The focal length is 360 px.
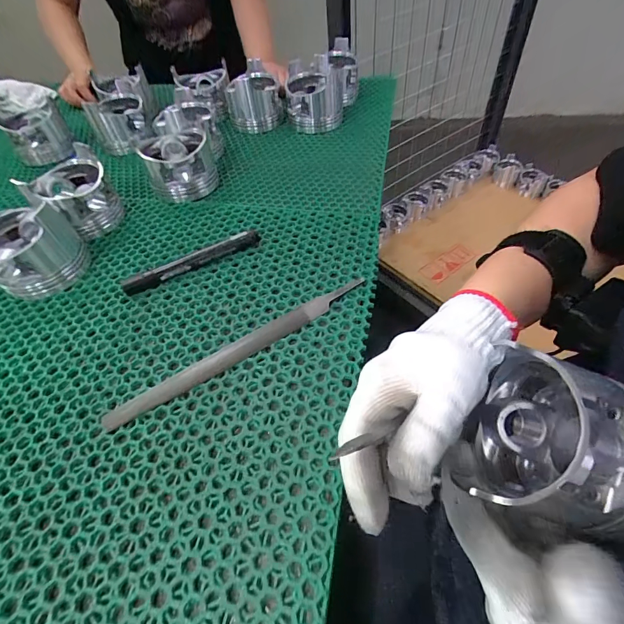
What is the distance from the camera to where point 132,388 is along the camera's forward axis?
288mm

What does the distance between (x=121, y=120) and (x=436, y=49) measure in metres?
0.754

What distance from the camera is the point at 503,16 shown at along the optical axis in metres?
0.935

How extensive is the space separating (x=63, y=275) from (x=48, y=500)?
0.742 feet

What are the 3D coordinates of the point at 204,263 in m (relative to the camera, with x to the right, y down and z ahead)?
(-0.112, -0.051, 0.369)

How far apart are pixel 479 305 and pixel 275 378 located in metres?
0.159

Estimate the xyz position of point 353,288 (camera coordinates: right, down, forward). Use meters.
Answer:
(0.039, -0.022, 0.334)

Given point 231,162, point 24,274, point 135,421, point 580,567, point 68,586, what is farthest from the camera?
point 231,162

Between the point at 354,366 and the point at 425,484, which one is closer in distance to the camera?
the point at 425,484

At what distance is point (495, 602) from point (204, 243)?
374mm

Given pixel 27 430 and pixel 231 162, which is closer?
pixel 27 430

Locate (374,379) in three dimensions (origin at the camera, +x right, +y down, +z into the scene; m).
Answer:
(0.038, 0.041, 0.216)

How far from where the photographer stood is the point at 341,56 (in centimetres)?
57.3

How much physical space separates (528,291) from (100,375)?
0.343 m

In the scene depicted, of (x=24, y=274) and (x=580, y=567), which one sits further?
(x=24, y=274)

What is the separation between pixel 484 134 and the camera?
115.6 centimetres

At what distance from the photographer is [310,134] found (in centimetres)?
53.9

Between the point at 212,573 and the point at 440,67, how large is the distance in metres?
1.093

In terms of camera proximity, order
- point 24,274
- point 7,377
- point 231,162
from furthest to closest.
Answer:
point 231,162
point 24,274
point 7,377

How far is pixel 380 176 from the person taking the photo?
460 millimetres

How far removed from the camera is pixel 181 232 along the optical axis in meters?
0.409

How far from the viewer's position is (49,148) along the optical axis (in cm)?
54.0

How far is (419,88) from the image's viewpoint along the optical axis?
90.5cm
